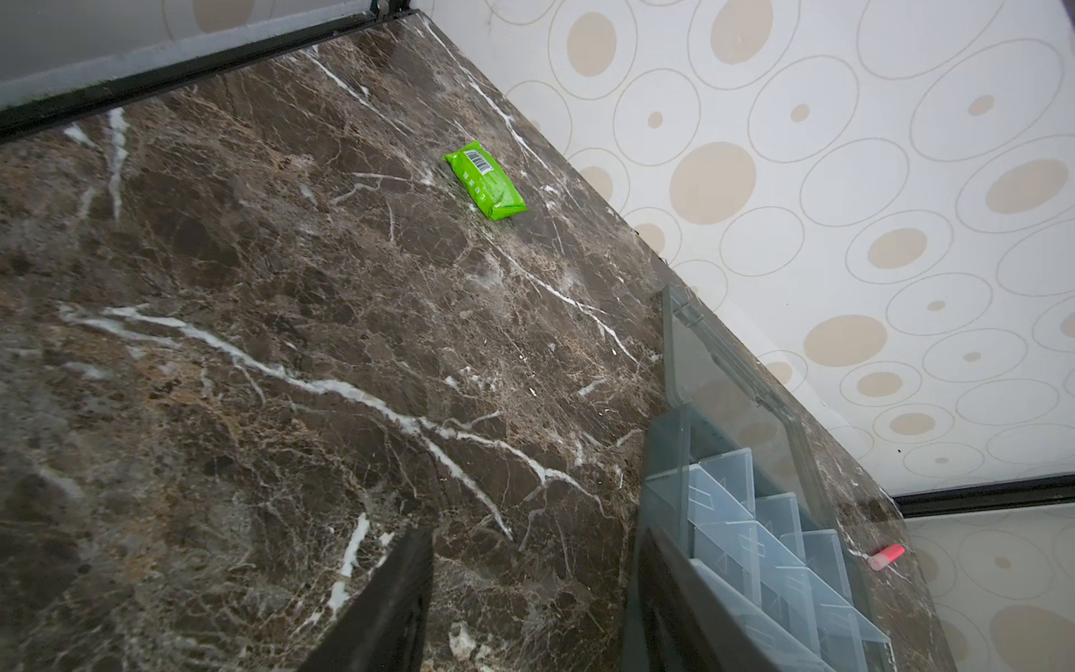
Operator: In camera terms, the target is the grey organizer box located at [733, 498]: what left/right, up/down and forward/back move should the green packet located at [487, 183] make to get there?
Robot: 19.9 cm to the right, 24.7 cm down, 4.2 cm back.
Operator: Is the measured width of the green packet below 8.9 cm?
Robot: Yes.
